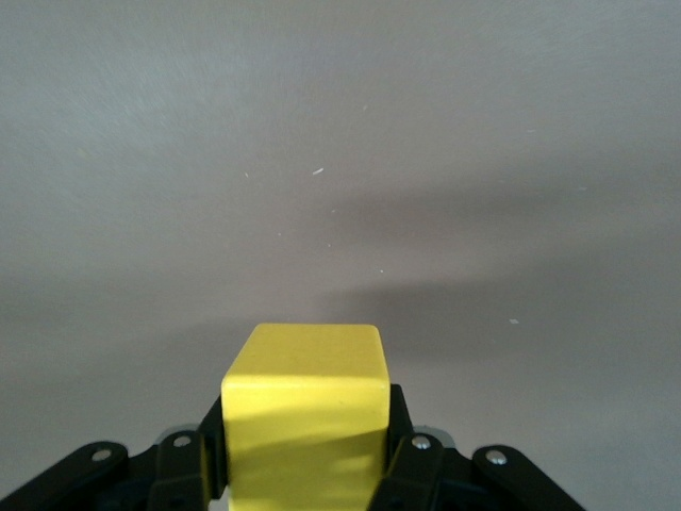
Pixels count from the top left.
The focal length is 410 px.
The camera depth at pixel 52,366 is 25.7 centimeters.
The camera is separated from the block at 303,411 by 11.6 centimeters.
The camera sees pixel 54,474 at a depth of 10.1 centimeters.
